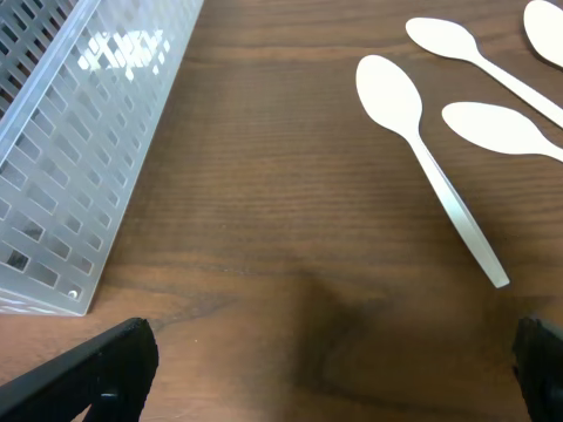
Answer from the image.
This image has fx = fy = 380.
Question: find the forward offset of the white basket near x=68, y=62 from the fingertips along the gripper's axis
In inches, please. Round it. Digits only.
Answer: 5

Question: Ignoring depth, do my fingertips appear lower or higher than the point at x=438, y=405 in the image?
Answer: higher

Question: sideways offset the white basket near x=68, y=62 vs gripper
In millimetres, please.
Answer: left by 122

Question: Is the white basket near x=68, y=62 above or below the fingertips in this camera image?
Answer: above

